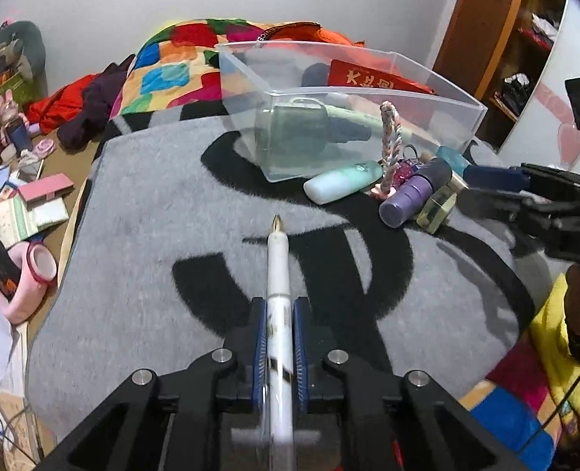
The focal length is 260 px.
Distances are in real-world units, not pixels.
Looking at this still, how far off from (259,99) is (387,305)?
144 mm

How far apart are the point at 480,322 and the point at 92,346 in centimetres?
22.7

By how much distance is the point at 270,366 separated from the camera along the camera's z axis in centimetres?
9.2

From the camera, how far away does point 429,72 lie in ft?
0.837

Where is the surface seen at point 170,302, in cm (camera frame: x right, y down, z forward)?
(-6.2, 3.4, 12.2)

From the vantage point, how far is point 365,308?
130 mm

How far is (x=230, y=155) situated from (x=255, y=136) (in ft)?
0.105

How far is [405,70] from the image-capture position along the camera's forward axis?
29.0 cm

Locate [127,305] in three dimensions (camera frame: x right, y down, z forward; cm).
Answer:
(-8.7, 3.8, 11.7)

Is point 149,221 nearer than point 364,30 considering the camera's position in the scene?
Yes

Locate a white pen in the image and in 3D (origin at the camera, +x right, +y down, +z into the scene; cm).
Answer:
(278,271), at (-0.6, 1.8, 12.7)

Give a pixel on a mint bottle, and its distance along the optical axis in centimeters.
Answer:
[341, 183], 17.9 centimeters

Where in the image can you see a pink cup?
(33, 282)

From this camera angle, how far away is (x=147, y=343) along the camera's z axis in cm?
10.7

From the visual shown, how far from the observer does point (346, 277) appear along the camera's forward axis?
14.2 cm

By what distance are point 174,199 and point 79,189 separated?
1.870ft

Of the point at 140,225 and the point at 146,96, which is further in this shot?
the point at 146,96

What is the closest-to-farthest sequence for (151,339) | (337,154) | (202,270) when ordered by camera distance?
(151,339), (202,270), (337,154)

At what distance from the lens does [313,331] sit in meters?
0.091

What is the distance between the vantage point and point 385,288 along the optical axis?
0.139 m
